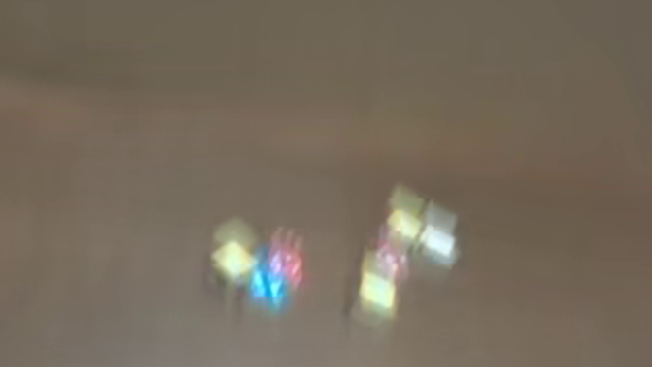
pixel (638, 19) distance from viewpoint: 852 mm
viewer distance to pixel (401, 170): 780 mm
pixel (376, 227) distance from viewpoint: 694 mm
